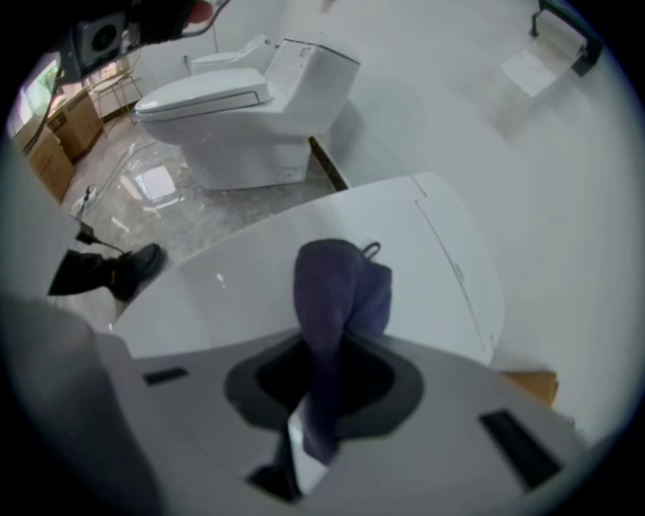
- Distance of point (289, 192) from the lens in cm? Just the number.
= 73.3
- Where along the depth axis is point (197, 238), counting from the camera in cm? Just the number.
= 51.8
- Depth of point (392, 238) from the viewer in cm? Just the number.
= 16.9
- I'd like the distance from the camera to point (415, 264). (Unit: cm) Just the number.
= 16.9
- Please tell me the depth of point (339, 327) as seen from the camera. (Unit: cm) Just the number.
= 9.4
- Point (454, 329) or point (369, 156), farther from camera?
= point (369, 156)
